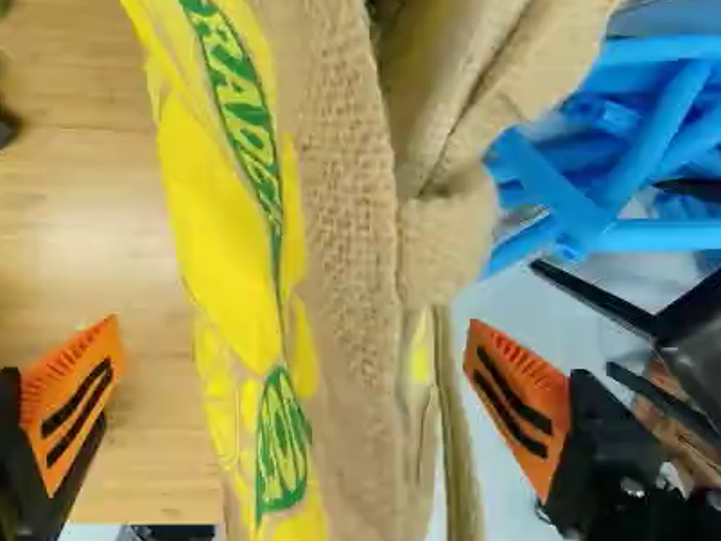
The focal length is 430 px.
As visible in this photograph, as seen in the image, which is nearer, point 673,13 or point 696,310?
point 673,13

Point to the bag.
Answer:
[225, 210]

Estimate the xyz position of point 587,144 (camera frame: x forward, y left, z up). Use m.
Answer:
(1.079, -0.523, 0.300)

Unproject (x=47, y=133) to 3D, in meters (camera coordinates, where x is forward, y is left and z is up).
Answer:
(0.305, 0.253, 0.110)

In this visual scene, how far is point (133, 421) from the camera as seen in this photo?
405 mm

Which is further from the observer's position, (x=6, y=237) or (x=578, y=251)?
(x=578, y=251)

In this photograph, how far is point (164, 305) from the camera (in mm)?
373

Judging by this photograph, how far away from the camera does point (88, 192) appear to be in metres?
0.33

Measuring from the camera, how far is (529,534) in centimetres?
155.5

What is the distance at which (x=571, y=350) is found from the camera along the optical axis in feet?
4.43

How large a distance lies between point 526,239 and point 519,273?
184 mm

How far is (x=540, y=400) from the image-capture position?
0.359ft

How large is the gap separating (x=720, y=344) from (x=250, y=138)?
102.4cm

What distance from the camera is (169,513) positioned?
1.476 ft

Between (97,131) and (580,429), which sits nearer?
(580,429)

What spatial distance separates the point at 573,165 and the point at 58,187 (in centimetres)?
106.4

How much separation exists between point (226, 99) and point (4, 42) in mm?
296

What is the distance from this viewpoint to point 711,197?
1.07 m
